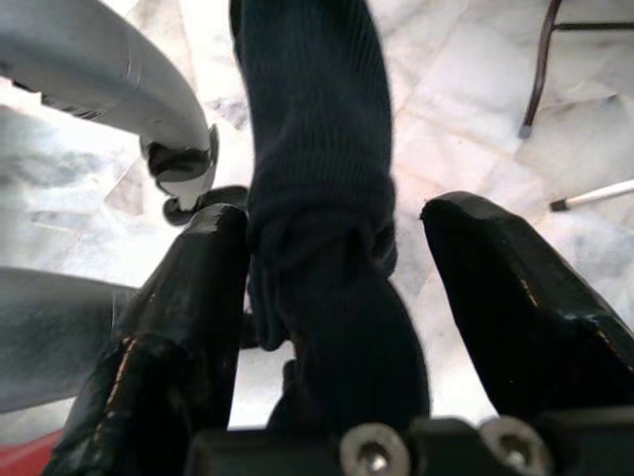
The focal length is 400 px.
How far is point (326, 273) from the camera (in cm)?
8.2
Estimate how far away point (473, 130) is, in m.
0.900
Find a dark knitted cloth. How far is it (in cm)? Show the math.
Position in the image: (309, 54)
Edges: (249, 224), (394, 205)
Span in pixels = √((394 − 249)² + (224 − 205)²) = 146 px
Real span ≈ 3.5 cm
Distance from the camera = focal length × real span ÷ span in pixels = 400 × 3.5 ÷ 146 = 9.6 cm
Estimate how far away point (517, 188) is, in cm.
86.2
